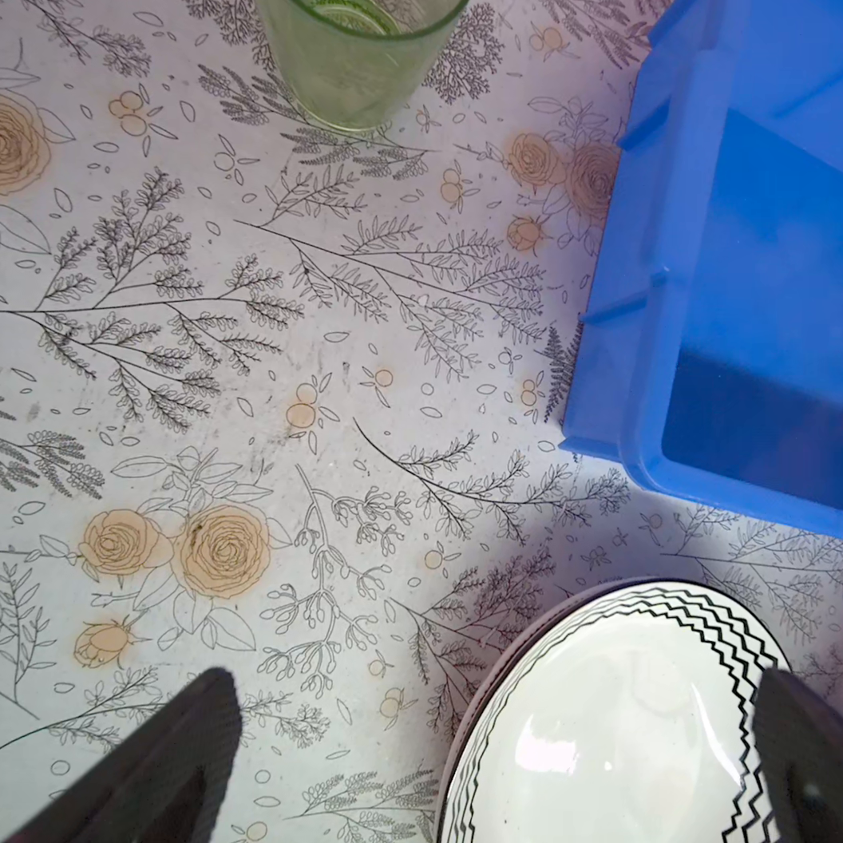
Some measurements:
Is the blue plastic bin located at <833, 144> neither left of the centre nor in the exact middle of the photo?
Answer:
Yes.
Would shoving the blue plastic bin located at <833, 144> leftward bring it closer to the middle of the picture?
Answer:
Yes.
